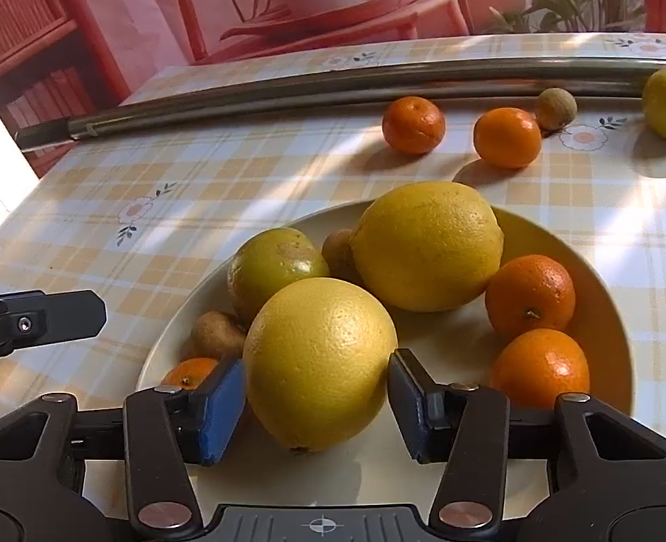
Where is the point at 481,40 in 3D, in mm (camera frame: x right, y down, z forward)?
(141, -215, 431)

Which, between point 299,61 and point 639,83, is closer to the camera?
point 639,83

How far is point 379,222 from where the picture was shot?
0.207m

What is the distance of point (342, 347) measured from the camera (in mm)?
130

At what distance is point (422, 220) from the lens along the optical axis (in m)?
0.197

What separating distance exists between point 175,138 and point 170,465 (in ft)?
1.361

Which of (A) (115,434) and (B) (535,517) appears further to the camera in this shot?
(A) (115,434)

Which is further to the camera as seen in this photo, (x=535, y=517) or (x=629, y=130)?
(x=629, y=130)

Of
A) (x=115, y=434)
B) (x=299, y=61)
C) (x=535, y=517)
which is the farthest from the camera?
(x=299, y=61)

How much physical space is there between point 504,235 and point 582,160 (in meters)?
0.102

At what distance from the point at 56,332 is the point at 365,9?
650 mm

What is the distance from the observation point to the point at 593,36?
1.267 ft

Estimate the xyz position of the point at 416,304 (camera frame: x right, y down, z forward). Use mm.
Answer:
(34, 14, 204)

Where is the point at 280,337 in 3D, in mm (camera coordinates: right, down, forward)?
(-14, 17, 132)

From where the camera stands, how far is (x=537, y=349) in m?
0.160

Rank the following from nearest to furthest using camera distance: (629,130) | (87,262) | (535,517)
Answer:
(535,517) < (629,130) < (87,262)

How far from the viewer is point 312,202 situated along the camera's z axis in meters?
0.312

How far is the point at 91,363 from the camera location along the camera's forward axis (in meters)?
0.264

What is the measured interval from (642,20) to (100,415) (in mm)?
1057

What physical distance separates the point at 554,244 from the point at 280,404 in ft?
0.440

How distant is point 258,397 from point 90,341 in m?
0.190

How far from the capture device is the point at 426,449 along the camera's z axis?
0.098 meters

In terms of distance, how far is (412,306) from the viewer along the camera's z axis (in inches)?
8.13
